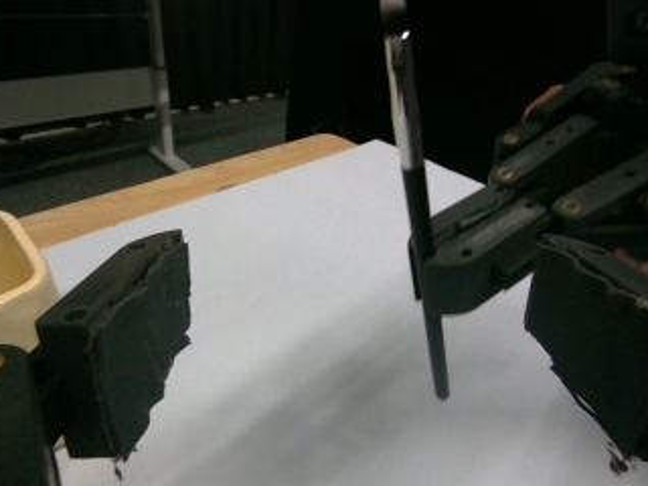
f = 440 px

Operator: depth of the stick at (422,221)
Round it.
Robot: 5 inches.
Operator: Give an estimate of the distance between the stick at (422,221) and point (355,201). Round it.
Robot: 15 inches.
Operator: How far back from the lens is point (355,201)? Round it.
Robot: 20 inches.
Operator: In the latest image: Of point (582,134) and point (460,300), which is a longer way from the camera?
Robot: Point (582,134).
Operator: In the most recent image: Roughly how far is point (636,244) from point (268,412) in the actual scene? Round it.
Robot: 9 inches.
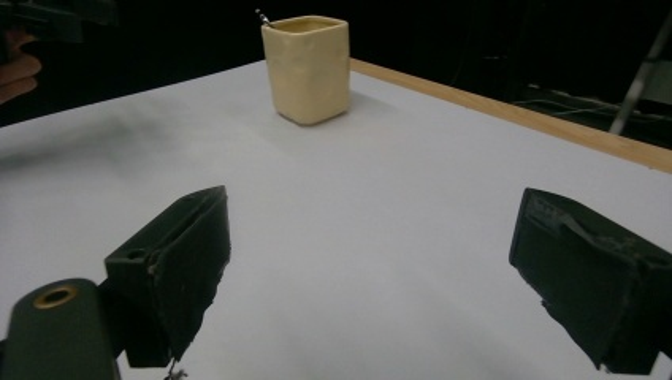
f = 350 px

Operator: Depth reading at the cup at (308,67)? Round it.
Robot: 15 inches.
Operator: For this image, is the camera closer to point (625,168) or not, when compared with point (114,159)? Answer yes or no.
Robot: Yes.
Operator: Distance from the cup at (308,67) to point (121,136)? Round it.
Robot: 10 inches.
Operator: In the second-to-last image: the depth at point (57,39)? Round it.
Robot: 66 inches.
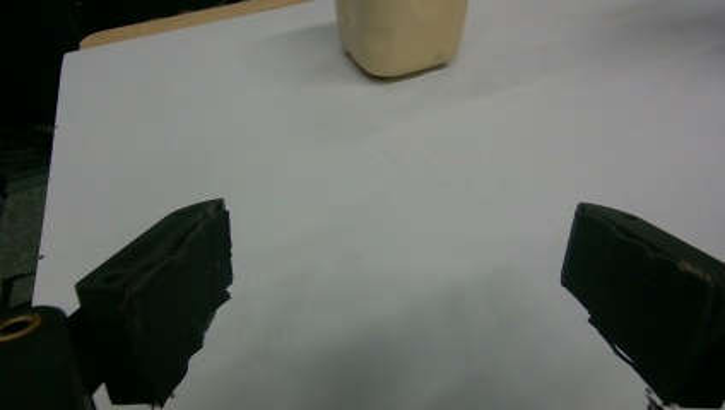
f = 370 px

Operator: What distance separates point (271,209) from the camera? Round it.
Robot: 8 inches.
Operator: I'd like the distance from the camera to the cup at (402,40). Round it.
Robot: 10 inches.
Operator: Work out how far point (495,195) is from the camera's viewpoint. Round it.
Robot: 8 inches.
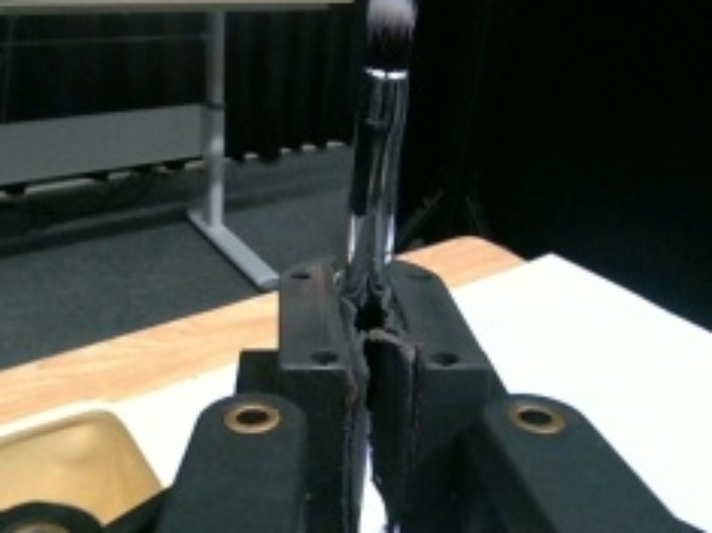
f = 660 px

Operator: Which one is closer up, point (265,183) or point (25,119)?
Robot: Point (25,119).
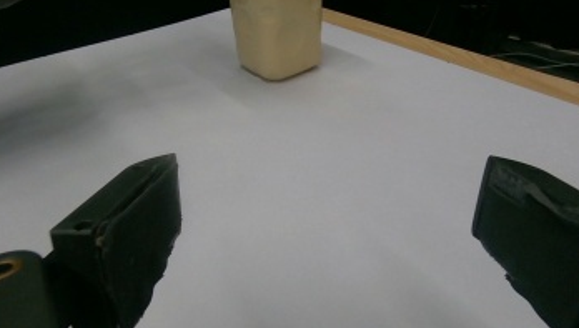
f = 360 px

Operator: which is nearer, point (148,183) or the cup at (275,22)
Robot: Point (148,183).
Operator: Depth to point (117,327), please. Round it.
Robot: 3 inches.
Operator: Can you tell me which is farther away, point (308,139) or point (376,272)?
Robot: Point (308,139).
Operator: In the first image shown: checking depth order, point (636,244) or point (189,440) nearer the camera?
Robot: Point (636,244).
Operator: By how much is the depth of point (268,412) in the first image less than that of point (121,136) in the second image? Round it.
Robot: 6 inches.
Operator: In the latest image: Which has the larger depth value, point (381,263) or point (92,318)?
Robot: Point (381,263).
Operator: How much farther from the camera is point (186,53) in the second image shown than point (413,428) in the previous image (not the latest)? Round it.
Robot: 25 inches.
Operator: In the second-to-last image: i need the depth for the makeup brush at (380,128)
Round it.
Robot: 4 inches.
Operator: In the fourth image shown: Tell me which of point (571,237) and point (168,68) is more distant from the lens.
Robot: Point (168,68).
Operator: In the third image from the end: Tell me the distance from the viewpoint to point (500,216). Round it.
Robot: 8 inches.
